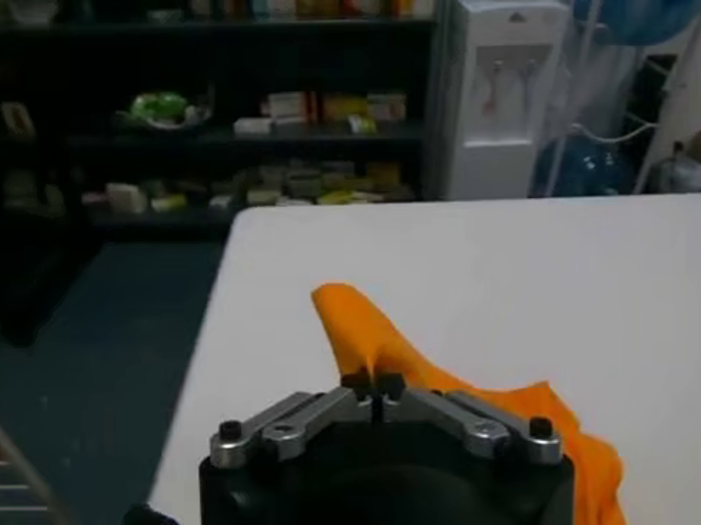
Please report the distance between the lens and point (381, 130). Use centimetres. 170.7
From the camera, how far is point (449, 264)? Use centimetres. 55.9
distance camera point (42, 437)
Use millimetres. 1253
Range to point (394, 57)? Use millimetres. 1782
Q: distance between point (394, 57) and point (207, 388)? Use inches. 64.9
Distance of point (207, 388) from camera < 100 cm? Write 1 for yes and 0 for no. 1
